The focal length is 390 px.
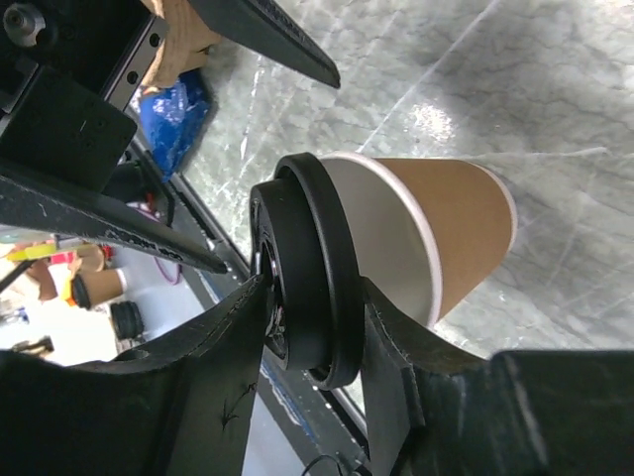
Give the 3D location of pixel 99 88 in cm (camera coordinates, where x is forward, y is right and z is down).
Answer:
(17.1, -10.0, -6.5)

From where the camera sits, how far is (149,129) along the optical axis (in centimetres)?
48.8

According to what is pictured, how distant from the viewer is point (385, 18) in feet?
0.738

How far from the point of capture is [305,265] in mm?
125

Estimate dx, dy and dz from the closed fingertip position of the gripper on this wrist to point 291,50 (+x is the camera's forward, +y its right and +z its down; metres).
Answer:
(0.002, -0.007, -0.091)

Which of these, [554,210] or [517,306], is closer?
[554,210]

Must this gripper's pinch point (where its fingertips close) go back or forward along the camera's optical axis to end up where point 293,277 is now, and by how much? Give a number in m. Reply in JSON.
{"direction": "back", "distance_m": 0.026}

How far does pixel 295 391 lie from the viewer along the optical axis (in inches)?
15.99

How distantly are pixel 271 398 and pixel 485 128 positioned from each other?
0.375 metres

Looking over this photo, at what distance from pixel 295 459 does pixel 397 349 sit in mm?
432

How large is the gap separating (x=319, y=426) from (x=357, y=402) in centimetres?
7.9

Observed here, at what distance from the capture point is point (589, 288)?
17.6 centimetres

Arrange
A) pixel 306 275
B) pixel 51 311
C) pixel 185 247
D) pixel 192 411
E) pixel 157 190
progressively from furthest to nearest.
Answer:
pixel 51 311 > pixel 157 190 > pixel 185 247 > pixel 306 275 > pixel 192 411

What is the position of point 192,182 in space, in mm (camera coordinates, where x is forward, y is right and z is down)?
(495, -167, -67)

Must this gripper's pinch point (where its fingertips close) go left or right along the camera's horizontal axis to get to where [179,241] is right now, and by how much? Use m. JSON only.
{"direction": "left", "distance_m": 0.050}

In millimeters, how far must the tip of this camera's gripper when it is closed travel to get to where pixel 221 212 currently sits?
323

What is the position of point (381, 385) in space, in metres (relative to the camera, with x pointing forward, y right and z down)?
(0.085, 0.013, 0.033)

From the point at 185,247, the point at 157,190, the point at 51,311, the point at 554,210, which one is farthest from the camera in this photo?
the point at 51,311

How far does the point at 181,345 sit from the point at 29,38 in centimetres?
13.8

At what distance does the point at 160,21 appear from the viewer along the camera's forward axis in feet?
0.575

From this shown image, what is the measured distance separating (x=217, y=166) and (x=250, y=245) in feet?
0.319

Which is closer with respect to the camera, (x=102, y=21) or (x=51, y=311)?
(x=102, y=21)

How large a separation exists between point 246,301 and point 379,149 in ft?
0.545

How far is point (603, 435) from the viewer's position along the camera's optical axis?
0.098 ft

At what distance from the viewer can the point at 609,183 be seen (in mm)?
162

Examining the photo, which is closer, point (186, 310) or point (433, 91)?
point (433, 91)

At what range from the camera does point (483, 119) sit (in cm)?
19.6
